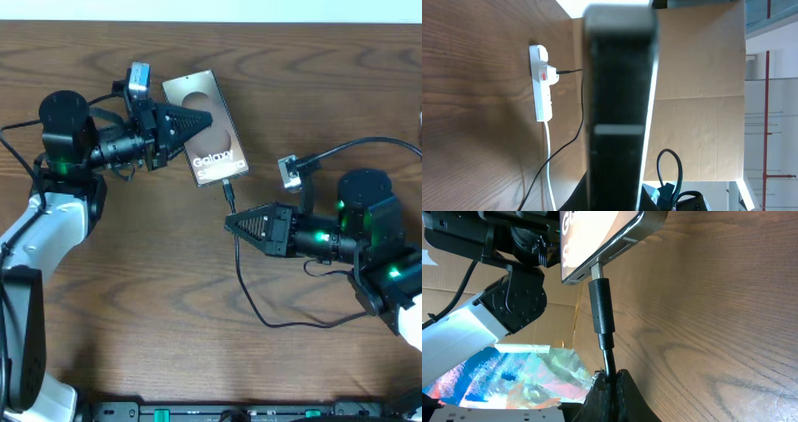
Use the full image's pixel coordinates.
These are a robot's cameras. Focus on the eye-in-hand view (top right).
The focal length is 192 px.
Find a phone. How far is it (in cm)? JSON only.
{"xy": [619, 99], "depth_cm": 4.7}
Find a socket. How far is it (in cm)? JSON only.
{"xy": [541, 83], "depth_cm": 50.8}
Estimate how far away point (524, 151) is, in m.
0.461
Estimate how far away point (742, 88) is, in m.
0.865
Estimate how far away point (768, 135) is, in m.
3.150
